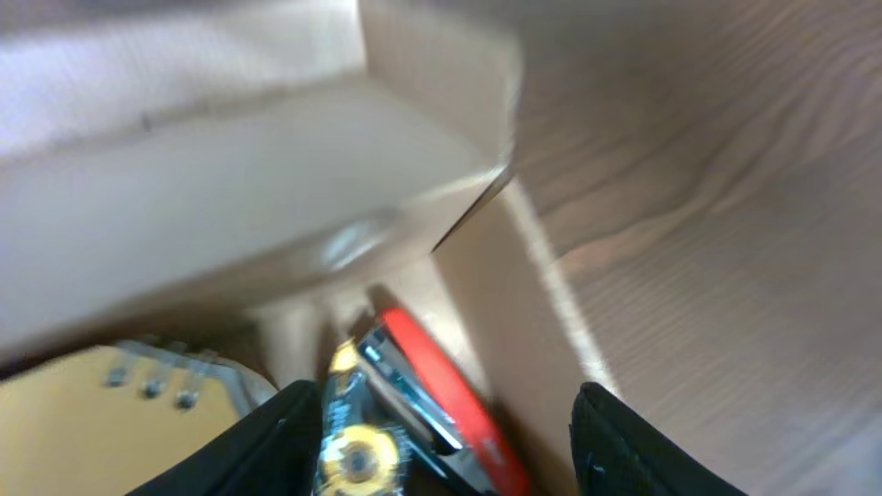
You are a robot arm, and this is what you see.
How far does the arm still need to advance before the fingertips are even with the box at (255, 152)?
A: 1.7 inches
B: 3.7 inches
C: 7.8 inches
B
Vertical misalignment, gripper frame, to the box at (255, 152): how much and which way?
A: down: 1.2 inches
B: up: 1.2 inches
B
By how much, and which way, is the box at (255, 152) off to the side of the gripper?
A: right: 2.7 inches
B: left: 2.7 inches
B
